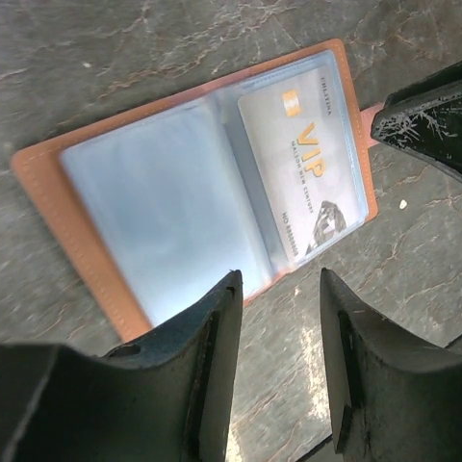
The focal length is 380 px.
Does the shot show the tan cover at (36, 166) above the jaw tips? yes
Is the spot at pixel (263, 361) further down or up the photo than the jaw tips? down
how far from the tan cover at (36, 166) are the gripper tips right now 9.8 centimetres
